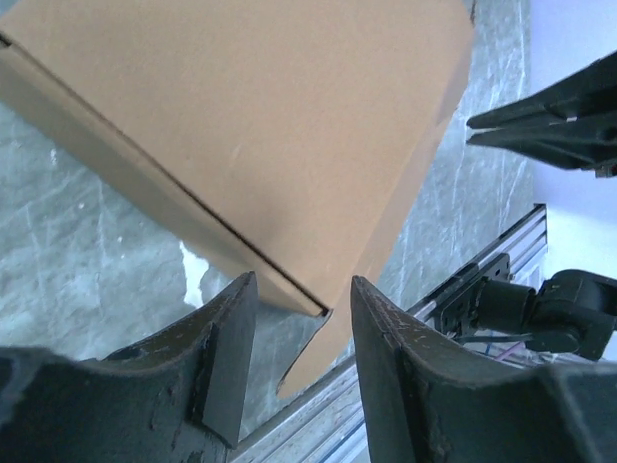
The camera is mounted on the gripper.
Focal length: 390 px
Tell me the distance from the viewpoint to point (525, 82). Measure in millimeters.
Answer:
577 millimeters or so.
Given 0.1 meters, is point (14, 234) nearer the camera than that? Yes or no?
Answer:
no
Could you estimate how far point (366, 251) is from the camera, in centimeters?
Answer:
24.4 centimeters, roughly.
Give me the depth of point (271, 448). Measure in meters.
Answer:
Close to 0.288 meters.
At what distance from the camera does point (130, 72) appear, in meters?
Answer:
It's 0.143 meters away.
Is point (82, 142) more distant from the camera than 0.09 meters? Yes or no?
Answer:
yes
